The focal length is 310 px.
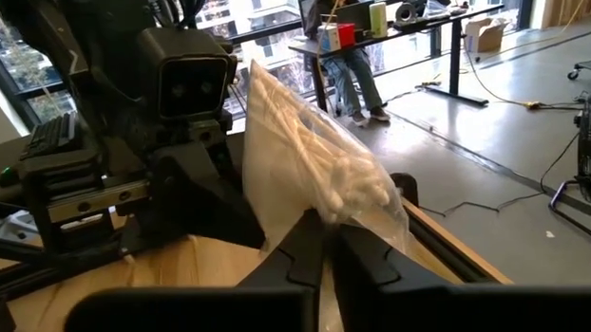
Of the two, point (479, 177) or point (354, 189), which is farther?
point (479, 177)

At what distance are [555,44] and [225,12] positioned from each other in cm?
386.7

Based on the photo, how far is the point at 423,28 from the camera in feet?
7.45

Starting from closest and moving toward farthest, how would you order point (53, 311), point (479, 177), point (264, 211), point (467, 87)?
point (264, 211) → point (53, 311) → point (479, 177) → point (467, 87)

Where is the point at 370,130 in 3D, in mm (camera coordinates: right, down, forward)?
(665, -316, 2730)

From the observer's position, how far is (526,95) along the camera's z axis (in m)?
2.66

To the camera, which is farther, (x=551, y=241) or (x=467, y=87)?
(x=467, y=87)

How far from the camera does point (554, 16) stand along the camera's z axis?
13.703 ft

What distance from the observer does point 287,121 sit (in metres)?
0.11

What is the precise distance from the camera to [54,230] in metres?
0.16

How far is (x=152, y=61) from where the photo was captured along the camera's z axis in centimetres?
17.2

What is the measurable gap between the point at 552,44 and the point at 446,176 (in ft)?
10.31

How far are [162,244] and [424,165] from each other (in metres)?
1.92

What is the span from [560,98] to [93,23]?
10.784ft

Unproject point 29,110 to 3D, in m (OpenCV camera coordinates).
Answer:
(-2.486, -0.520, 2.877)

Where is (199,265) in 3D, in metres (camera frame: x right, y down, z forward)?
(-0.149, 0.154, 0.475)

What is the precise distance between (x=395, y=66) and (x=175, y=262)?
401.2cm

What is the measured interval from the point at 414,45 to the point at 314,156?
14.455 feet

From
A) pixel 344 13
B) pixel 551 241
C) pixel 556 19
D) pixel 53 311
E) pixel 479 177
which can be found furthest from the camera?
pixel 556 19

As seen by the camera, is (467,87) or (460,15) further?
(467,87)

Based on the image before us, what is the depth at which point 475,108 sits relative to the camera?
2.65 metres

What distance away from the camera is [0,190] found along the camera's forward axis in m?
0.70

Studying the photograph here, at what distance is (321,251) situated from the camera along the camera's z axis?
0.07 m
